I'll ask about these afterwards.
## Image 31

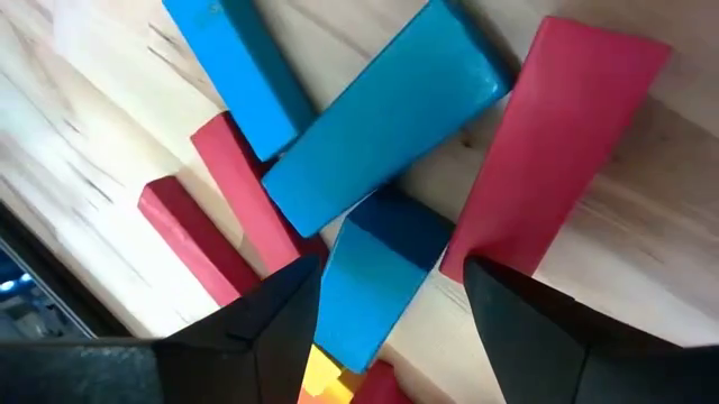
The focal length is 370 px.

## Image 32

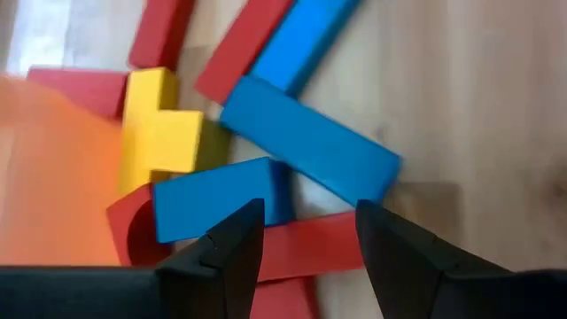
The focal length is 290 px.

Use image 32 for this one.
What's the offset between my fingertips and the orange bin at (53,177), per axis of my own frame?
Left 11.9 centimeters, up 0.3 centimeters, forward 2.5 centimeters.
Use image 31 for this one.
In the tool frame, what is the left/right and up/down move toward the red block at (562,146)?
Right 3.6 centimeters, up 4.0 centimeters.
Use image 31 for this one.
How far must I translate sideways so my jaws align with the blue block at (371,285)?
Left 0.7 centimeters.
